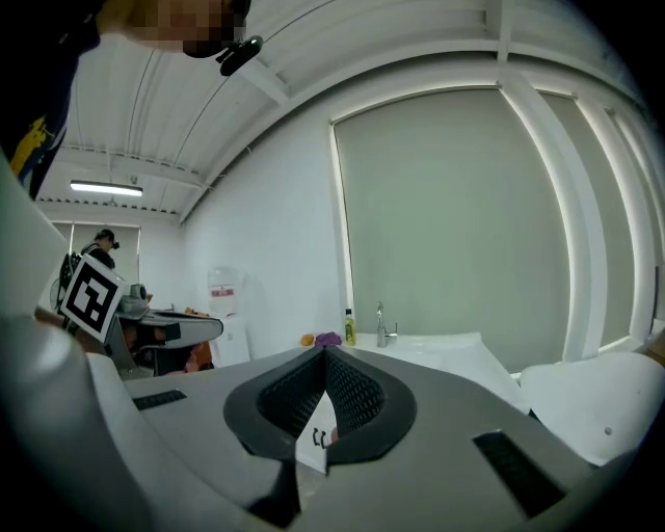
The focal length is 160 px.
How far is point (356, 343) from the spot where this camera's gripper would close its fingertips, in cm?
84.3

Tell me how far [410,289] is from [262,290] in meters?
1.187

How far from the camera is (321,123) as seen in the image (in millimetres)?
1088

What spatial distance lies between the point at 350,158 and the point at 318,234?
70.6 cm

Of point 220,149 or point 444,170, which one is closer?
point 444,170

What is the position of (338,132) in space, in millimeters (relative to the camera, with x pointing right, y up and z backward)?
(78, 1222, -1181)

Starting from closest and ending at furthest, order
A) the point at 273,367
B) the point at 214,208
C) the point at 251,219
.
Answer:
the point at 273,367, the point at 251,219, the point at 214,208

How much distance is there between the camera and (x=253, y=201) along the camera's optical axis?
4.750 ft

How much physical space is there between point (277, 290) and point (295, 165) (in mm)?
1061

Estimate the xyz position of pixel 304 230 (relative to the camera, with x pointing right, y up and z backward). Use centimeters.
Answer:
(-17.9, 25.8, -111.1)

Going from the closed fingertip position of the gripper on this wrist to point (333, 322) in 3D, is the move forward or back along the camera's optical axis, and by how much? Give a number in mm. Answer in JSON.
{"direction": "forward", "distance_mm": 878}

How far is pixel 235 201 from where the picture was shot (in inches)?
64.42

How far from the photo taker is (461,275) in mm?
777

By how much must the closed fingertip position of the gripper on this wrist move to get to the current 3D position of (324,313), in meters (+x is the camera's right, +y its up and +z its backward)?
(-0.027, -0.263, -0.910)

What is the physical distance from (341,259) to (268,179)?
42.33 inches

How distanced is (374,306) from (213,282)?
1.356 metres

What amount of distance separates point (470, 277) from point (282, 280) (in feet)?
4.266

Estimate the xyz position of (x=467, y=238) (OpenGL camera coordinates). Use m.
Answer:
(0.830, 0.166, -0.764)

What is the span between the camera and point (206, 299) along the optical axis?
201.5cm

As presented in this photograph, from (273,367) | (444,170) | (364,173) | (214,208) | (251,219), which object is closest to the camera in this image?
(273,367)

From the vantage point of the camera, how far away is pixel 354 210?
110.2cm

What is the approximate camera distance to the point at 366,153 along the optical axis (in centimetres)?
106.5

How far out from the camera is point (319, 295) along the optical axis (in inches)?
40.95

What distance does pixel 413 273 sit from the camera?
36.00 inches

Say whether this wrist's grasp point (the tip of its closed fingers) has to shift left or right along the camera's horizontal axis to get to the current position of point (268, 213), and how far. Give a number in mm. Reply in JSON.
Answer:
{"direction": "left", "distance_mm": 540}

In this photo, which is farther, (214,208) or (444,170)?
(214,208)

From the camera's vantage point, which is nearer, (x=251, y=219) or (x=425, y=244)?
(x=425, y=244)
